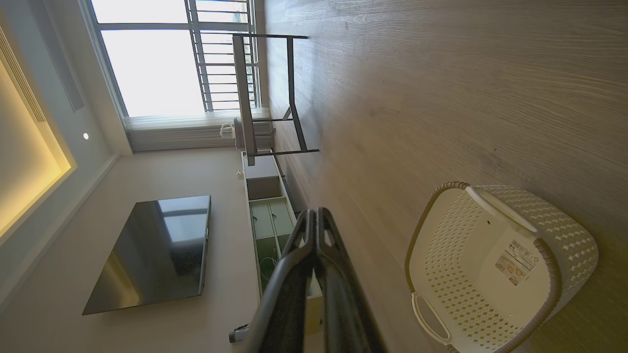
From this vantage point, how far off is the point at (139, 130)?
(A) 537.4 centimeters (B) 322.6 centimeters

B

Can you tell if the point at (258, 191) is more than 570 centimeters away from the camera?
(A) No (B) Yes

A

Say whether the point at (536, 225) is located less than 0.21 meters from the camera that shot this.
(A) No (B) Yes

A

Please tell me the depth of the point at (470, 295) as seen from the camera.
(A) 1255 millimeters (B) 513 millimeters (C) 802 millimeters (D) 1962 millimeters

B

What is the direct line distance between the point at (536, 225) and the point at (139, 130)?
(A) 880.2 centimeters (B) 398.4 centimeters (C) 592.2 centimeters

B

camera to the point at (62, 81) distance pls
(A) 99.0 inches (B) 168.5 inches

A

